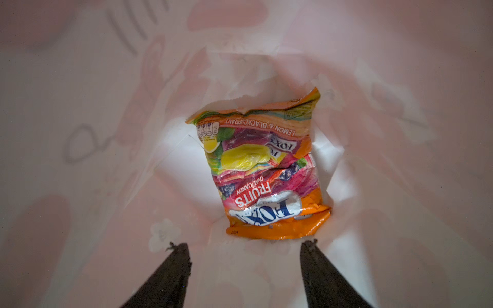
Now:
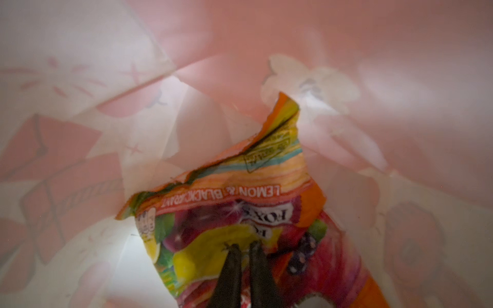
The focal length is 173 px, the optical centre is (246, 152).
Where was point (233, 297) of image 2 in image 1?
on the gripper
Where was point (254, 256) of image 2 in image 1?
on the gripper
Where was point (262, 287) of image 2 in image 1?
on the gripper
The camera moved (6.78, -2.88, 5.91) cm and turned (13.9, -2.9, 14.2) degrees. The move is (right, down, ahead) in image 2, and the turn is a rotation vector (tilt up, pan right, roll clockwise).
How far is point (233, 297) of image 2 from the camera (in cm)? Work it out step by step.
Match in image 1: it moves with the camera, so can't triangulate
Depth ≈ 6.0 cm
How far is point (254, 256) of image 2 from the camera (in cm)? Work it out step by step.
Match in image 1: it moves with the camera, so can't triangulate
Depth ≈ 8.0 cm
